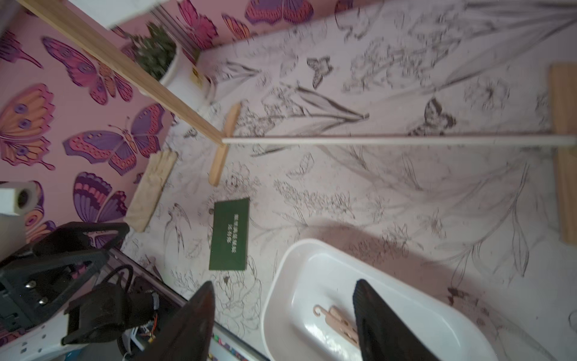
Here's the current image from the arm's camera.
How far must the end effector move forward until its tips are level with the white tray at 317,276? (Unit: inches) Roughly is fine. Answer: 7 inches
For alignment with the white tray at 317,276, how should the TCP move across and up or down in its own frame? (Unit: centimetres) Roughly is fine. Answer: Right 5 centimetres; down 20 centimetres
